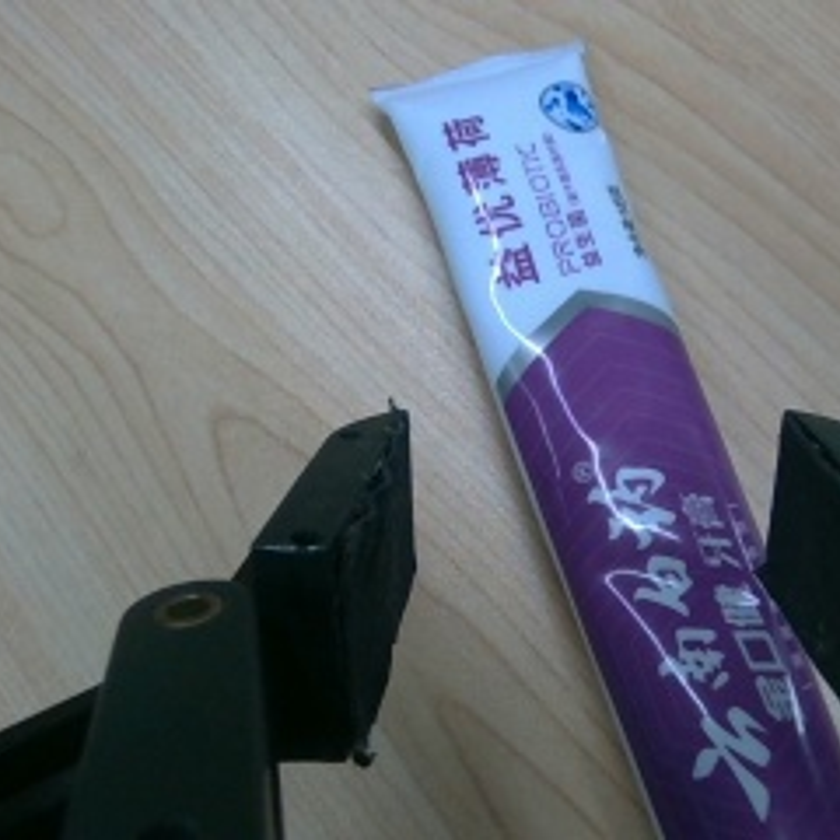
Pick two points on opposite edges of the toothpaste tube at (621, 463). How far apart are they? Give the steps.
Real span ≈ 3.3 cm
Opposite edges: (534, 496), (715, 429)
Span in the image = √((715 - 534)² + (496 - 429)²) = 193 px
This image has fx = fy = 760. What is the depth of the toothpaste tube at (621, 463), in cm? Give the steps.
Distance = focal length · real span / span in the image = 760 · 3.3 / 193 = 13.0 cm
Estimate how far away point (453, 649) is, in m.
0.135
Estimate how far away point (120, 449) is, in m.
0.143
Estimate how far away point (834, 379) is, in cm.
15.1
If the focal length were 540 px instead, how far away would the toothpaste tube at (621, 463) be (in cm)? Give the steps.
Distance = focal length · real span / span in the image = 540 · 3.3 / 193 = 9.2 cm
